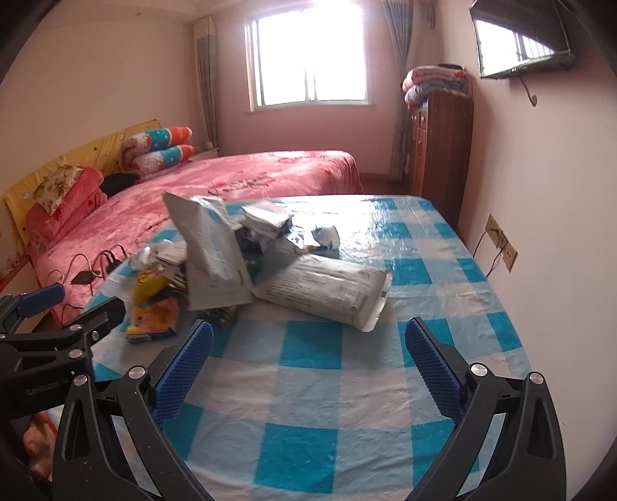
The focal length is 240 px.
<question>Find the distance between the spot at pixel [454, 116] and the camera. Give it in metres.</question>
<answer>Estimated at 1.060 m.</answer>
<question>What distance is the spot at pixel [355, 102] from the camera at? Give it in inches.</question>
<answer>Looks like 83.1 in.</answer>
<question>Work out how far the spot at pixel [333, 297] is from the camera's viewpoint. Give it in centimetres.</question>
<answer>Roughly 23.4 cm from the viewpoint.</answer>
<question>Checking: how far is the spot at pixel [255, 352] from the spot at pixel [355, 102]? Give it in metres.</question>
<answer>About 2.608 m apart.</answer>
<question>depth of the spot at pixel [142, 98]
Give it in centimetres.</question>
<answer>Approximately 167.2 cm.</answer>
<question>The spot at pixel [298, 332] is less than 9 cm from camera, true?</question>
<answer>nope</answer>
